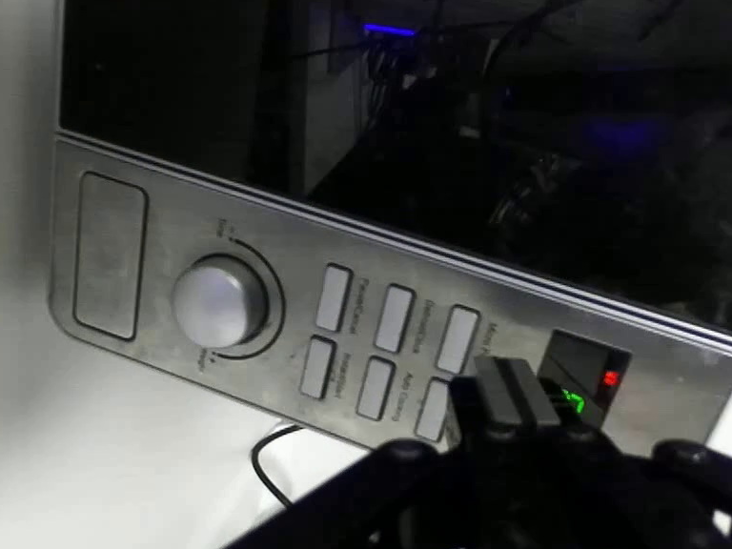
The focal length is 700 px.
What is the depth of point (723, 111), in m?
0.18
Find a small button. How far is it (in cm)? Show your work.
Pixel: (335, 287)
Endpoints: (326, 329), (339, 266)
Apparent span = sqrt((339 - 326)**2 + (329 - 266)**2) = 64 px
Real span ~ 2.2 cm
Distance from the camera = focal length * real span / apparent span = 700 * 2.2 / 64 = 24.1 cm
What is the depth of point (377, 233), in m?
0.22
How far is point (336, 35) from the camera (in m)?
0.21
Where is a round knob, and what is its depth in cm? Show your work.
Pixel: (220, 290)
Endpoints: (199, 260), (240, 342)
Apparent span = sqrt((240 - 199)**2 + (342 - 260)**2) = 92 px
Real span ~ 3.1 cm
Distance from the camera = focal length * real span / apparent span = 700 * 3.1 / 92 = 23.6 cm
